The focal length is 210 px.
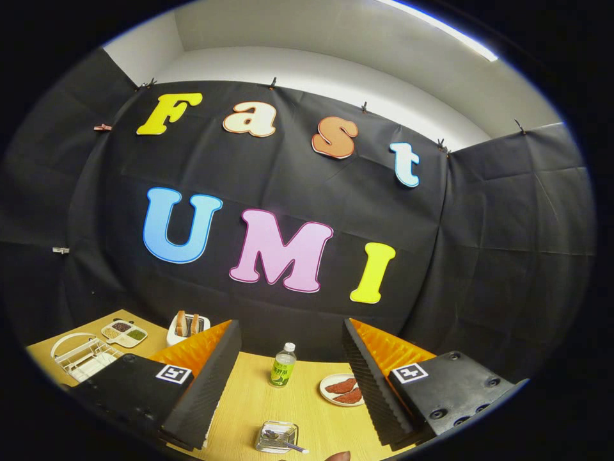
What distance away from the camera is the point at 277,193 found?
2.621ft

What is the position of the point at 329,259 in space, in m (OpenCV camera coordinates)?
(0.091, 0.132, 0.822)

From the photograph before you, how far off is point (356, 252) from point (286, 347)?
0.52m

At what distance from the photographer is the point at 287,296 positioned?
2.535 ft

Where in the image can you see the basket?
(276,436)

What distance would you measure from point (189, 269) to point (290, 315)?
448 millimetres

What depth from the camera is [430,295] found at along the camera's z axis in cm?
89.0

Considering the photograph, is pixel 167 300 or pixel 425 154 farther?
pixel 425 154

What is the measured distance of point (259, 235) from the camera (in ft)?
2.52

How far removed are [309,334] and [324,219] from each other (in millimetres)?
554

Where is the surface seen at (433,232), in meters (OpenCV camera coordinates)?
(0.663, 0.006, 0.958)

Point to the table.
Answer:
(245, 397)

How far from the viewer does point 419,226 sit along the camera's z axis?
36.92 inches

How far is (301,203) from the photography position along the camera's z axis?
2.678 feet

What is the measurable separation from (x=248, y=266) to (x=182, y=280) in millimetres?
277

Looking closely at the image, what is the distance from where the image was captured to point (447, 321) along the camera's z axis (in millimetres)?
757

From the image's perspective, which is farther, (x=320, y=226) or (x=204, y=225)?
(x=320, y=226)

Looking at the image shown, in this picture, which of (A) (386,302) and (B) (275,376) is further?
(A) (386,302)

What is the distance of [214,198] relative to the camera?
0.74 metres
